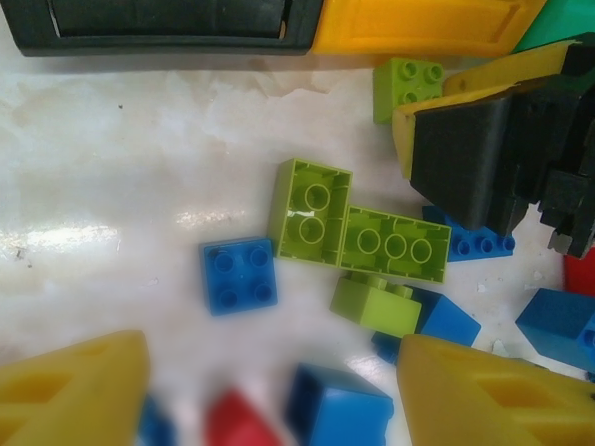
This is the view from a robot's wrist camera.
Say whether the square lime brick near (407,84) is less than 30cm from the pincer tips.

Yes.

